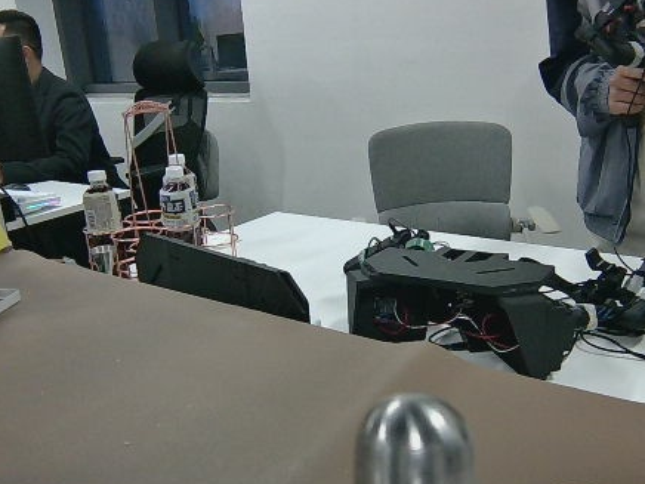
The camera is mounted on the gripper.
Behind the surface at (76,286), at a greater camera distance, sits the surface at (43,203), by 2.9 ft.
The z-distance from the camera to the surface at (240,305) is 3.0 ft.
The distance from the camera to the surface at (36,207) is 6.1 ft.
Straight-line distance, the surface at (76,286) to the surface at (573,77): 3.5 ft.
In this image, the depth of the surface at (407,129) is roughly 6.7 ft.
The camera depth at the surface at (573,77) is 4.8 ft.
As far as I can tell, the surface at (275,249) is 4.7 ft from the camera.
